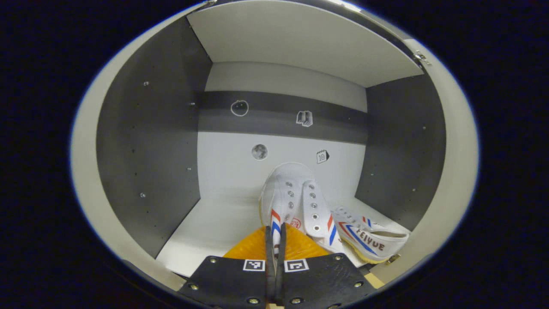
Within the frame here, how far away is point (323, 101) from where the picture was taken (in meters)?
0.27

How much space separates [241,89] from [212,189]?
24.9 centimetres

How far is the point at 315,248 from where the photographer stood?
7.9 cm

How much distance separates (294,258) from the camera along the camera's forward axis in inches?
2.71

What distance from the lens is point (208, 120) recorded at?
0.786ft

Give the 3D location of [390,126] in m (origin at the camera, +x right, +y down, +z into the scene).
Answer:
(0.259, -0.076, 0.218)

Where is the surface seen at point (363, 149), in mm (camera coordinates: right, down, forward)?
(240, -22, 317)

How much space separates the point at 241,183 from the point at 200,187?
0.324 ft

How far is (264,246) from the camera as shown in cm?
8.6

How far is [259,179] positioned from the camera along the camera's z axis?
0.29 meters

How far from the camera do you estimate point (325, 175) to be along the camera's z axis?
315 millimetres

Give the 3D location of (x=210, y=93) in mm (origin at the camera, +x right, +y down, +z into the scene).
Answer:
(-127, -141, 226)

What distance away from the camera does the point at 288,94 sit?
0.838ft

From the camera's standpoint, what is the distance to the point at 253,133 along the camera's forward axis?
263 mm
